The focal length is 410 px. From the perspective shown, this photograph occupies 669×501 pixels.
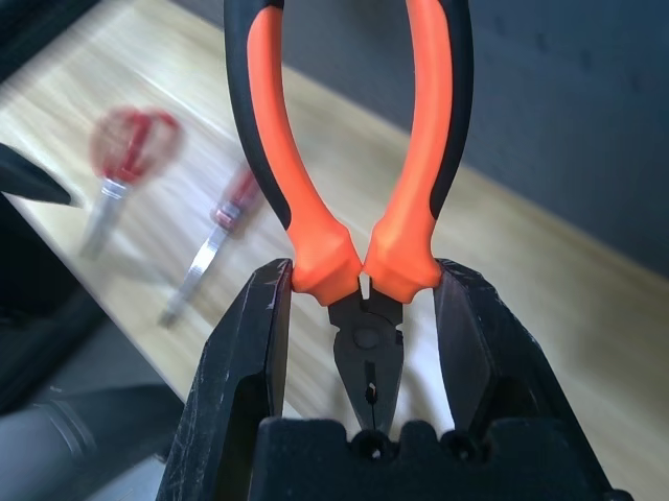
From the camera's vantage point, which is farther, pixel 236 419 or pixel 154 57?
pixel 154 57

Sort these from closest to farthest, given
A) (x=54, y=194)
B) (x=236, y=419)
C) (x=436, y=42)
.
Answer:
(x=236, y=419)
(x=436, y=42)
(x=54, y=194)

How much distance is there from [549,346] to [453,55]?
0.258 meters

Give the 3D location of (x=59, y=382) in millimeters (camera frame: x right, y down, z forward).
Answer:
(-670, 334, 1031)

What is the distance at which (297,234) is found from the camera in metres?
0.112

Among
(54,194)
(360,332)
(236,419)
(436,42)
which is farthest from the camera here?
(54,194)

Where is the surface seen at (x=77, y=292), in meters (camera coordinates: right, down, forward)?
(-0.651, 0.113, 1.078)

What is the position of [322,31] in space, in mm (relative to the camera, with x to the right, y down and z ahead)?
(-3, -183, 346)

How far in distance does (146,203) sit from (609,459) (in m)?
0.428

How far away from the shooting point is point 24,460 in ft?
1.090

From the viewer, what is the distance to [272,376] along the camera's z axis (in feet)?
0.274

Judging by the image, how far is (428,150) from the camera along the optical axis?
0.105 meters

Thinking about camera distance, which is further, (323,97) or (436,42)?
(323,97)

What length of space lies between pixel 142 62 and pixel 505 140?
448 millimetres

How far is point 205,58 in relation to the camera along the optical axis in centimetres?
49.2

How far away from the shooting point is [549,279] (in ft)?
1.013

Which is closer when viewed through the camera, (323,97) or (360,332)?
(360,332)

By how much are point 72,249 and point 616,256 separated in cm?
47.5

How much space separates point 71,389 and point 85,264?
2.657ft

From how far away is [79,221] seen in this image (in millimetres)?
417

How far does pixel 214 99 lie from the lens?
1.506 feet

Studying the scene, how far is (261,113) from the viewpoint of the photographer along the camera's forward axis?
0.330 feet

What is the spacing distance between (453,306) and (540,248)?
25.0 cm
